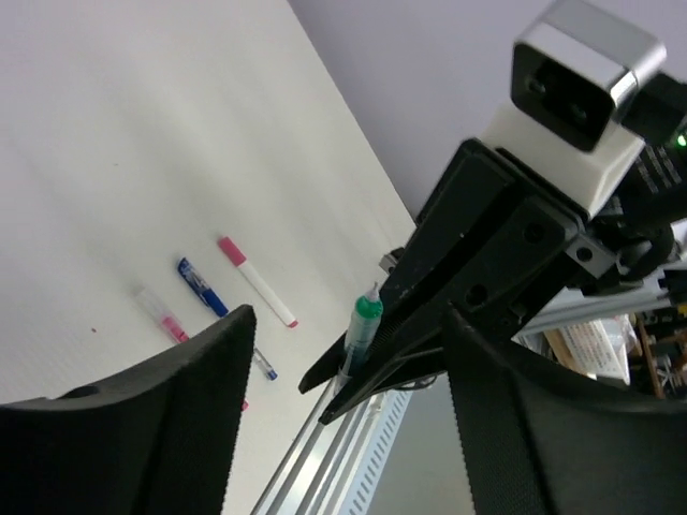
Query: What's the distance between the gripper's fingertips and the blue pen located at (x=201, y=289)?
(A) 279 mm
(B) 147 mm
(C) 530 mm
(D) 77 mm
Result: A
